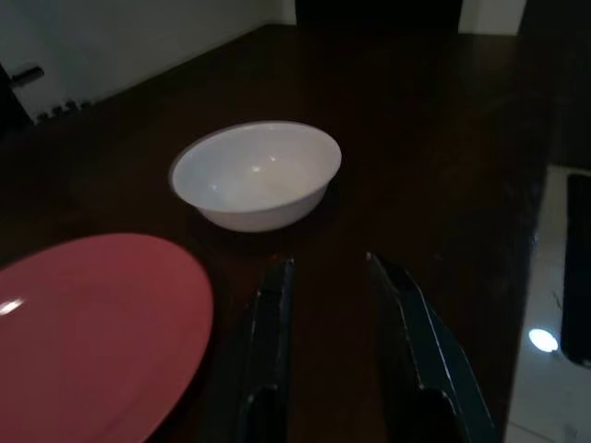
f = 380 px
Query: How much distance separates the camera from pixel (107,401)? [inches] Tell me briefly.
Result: Looks like 8 in.
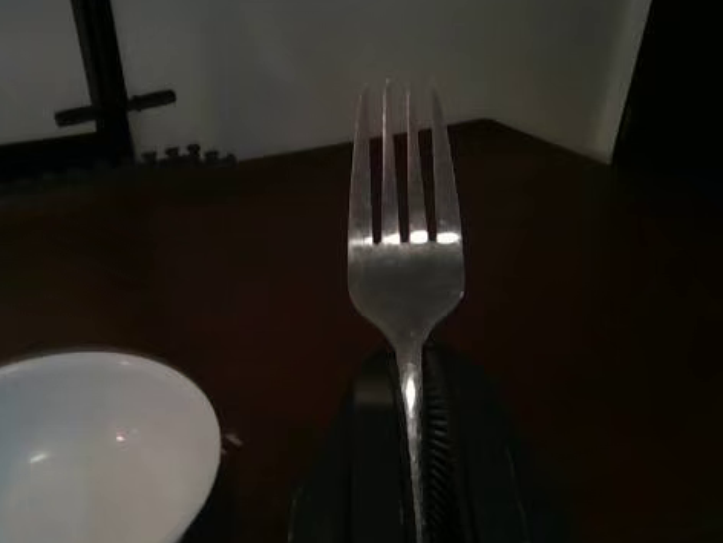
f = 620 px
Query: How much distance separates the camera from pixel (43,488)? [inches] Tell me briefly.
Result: Looks like 11 in.
